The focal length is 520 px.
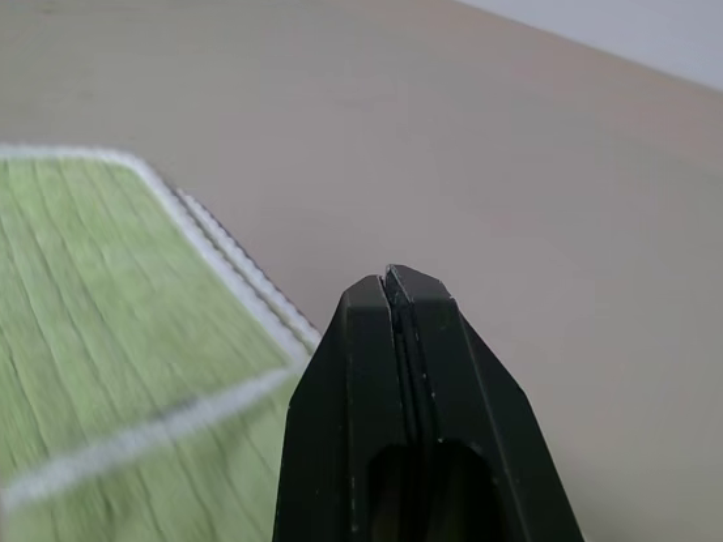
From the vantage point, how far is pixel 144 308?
225 mm

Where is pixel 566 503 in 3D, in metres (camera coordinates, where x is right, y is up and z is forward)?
(0.022, -0.026, 0.058)

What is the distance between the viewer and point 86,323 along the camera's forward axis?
0.709 ft

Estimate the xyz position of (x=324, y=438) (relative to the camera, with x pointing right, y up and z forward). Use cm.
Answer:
(-0.4, -2.0, 6.1)

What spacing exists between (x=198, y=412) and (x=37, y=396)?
0.062 meters

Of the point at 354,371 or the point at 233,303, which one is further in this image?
the point at 233,303

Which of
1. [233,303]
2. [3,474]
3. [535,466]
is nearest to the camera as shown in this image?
[535,466]

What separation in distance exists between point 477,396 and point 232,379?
0.156 metres

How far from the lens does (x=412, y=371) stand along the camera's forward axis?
0.221ft

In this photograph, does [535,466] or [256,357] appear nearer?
[535,466]

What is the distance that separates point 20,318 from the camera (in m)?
0.215

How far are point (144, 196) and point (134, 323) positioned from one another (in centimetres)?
10.6

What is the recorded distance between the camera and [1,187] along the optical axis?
0.924 feet

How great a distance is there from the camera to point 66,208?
0.276 metres

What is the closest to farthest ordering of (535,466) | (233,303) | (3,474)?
(535,466) → (3,474) → (233,303)

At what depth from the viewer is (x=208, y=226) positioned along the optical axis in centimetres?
28.1

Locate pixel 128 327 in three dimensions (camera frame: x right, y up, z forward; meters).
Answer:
(-0.100, -0.024, 0.217)

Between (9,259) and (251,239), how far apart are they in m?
0.117

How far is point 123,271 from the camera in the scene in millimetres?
243

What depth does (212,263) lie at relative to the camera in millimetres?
257

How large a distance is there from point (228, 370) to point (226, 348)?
12 millimetres

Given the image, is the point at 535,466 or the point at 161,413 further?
the point at 161,413

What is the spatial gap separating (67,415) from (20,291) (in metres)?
0.076
